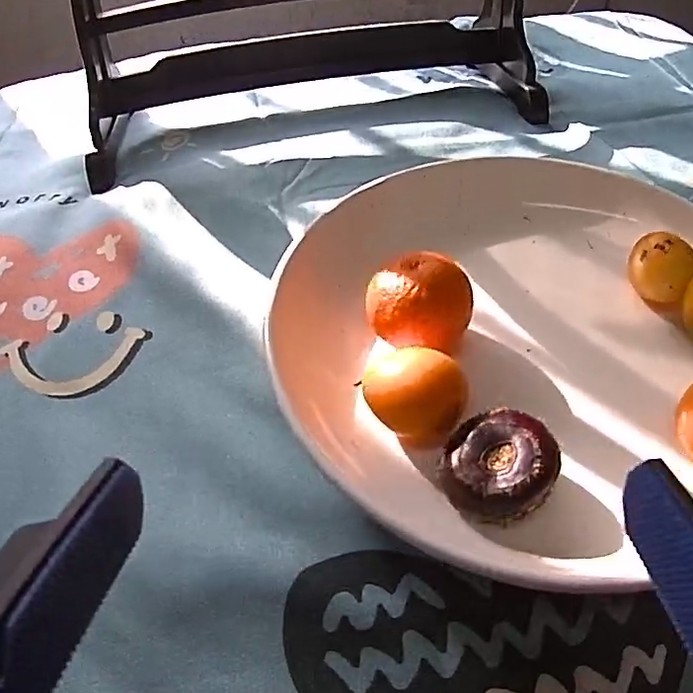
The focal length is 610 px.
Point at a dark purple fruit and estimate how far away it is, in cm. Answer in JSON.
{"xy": [500, 470], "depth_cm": 19.8}
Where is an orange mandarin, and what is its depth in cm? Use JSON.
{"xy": [417, 299], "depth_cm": 24.3}
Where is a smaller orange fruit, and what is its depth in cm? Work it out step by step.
Position in the image: (415, 393)
Edges: (360, 379), (462, 413)
Apparent size = √((462 - 360)² + (413 - 379)²) = 108 px
True size ≈ 4.0 cm
Distance = focal length × true size / apparent size = 610 × 4.0 / 108 = 22.6 cm
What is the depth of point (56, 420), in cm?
24.4
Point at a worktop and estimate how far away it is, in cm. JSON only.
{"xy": [203, 216], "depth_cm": 35.6}
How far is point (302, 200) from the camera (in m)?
0.371
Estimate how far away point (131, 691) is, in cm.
16.0
